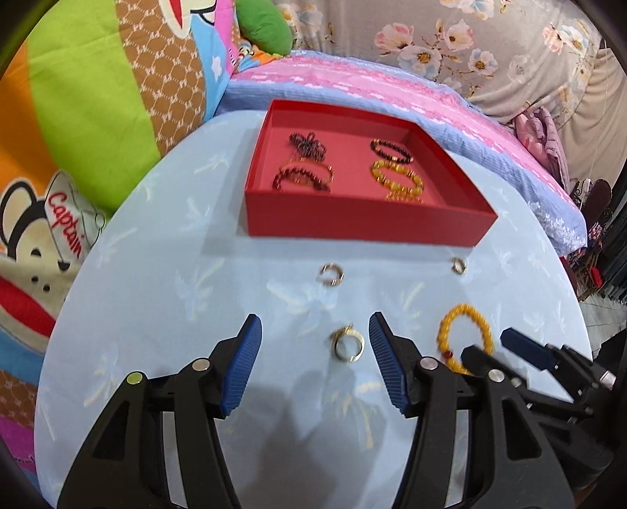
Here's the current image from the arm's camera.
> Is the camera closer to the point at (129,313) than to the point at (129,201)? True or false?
True.
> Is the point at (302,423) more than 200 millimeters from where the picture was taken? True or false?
False.
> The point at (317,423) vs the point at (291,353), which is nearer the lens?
point at (317,423)
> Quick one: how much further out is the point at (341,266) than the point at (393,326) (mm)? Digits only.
26
